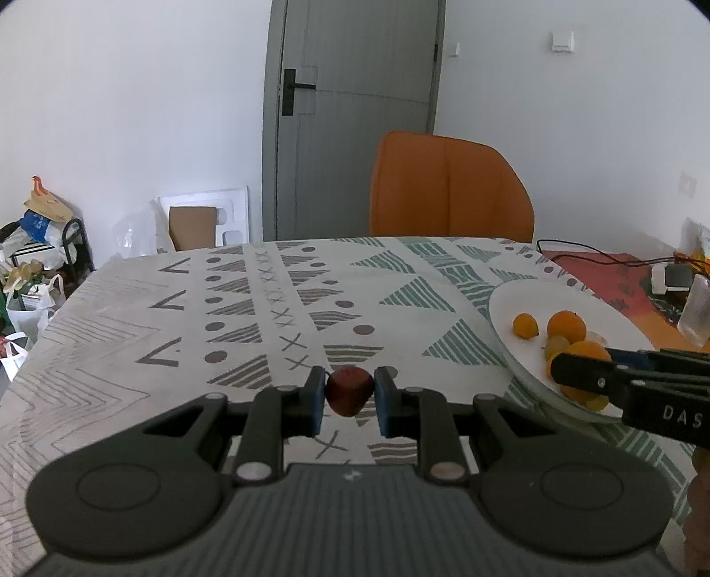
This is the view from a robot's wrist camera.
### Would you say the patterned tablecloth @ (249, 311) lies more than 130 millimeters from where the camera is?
yes

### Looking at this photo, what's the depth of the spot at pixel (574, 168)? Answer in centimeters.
Somewhere near 83 centimeters.

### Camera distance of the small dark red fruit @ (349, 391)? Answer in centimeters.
14 centimeters or so.

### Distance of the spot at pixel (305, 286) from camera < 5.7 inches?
no

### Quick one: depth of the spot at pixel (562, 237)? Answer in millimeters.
Its depth is about 946 millimeters.

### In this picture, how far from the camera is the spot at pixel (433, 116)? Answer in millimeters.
It's about 1552 millimeters away.

